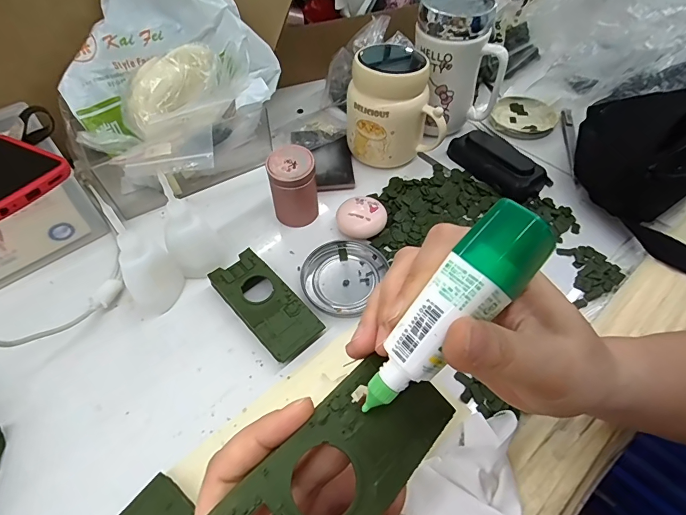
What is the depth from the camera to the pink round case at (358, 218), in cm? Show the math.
Edges: (335, 217), (387, 217)
Physical span parallel to the image plane ≈ 5.1 cm
Span in the image = 387 - 335 = 52 px
Focal length ≈ 400 px
Distance from the camera = focal length · physical span / span in the image = 400 · 5.1 / 52 = 39.2 cm
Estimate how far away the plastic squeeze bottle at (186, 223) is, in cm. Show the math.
Edges: (158, 172), (220, 266)
Physical span parallel to the image plane ≈ 9.5 cm
Span in the image = √((220 - 158)² + (266 - 172)²) = 113 px
Distance from the camera = focal length · physical span / span in the image = 400 · 9.5 / 113 = 33.6 cm
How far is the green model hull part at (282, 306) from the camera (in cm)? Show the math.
Edges: (218, 268), (297, 356)
Physical span parallel to the image plane ≈ 10.1 cm
Span in the image = √((297 - 218)² + (356 - 268)²) = 118 px
Distance from the camera = focal length · physical span / span in the image = 400 · 10.1 / 118 = 34.2 cm
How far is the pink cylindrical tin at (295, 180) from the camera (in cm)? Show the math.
Edges: (287, 144), (304, 226)
Physical span parallel to the image plane ≈ 8.2 cm
Span in the image = √((304 - 287)² + (226 - 144)²) = 84 px
Distance from the camera = focal length · physical span / span in the image = 400 · 8.2 / 84 = 39.0 cm
